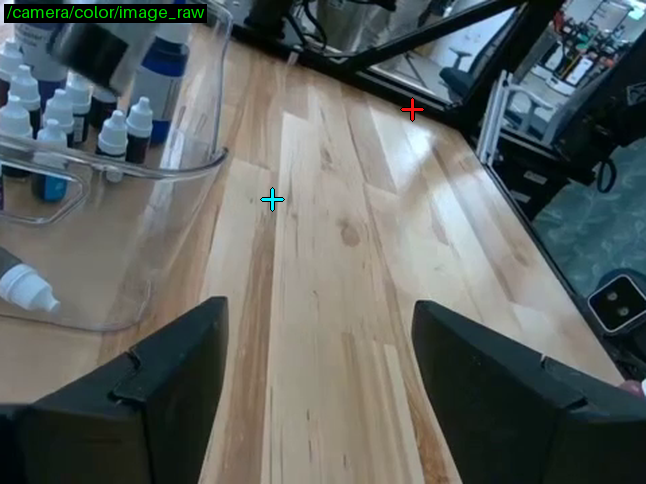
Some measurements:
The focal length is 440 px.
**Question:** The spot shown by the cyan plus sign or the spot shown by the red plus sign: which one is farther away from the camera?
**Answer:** spot shown by the red plus sign

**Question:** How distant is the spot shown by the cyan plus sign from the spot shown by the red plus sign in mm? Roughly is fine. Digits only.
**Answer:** 481

